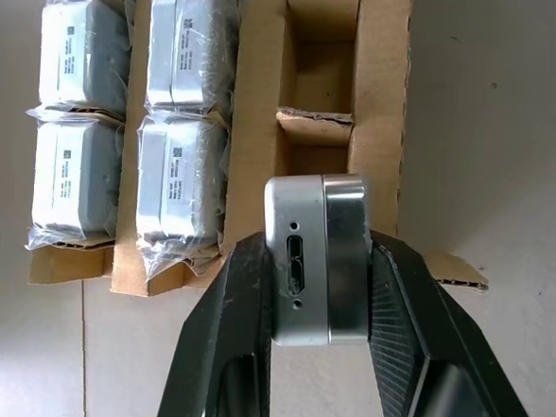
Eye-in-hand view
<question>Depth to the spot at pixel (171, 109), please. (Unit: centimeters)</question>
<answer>Around 12.7 centimeters.</answer>
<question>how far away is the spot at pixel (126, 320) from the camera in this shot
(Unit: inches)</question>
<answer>Around 7.1 inches.</answer>
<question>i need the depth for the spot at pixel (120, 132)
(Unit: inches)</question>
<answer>Around 5.7 inches.</answer>
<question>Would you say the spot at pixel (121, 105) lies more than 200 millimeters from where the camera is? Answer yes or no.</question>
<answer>No.</answer>
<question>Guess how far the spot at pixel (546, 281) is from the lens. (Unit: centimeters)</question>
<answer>Around 14.0 centimeters.</answer>
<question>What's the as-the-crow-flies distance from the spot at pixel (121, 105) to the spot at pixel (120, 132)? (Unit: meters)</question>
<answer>Around 0.011 meters.</answer>
